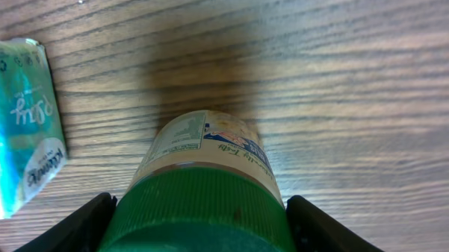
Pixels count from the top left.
How far would my fingertips travel in a straight line to get to the teal packet? Reply in plain English.
0.087 m.
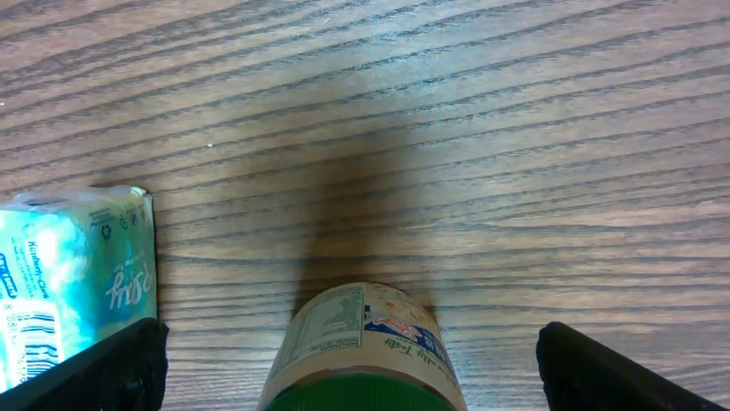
How far would my fingertips travel in a straight line to get to the teal packet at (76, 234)? Reply in plain English.
0.086 m.
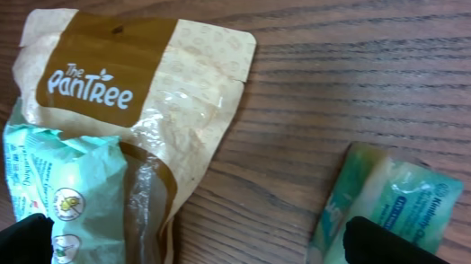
How far would my fingertips travel in a straight line to get to the tan pouch? Reply in plain English.
0.084 m.
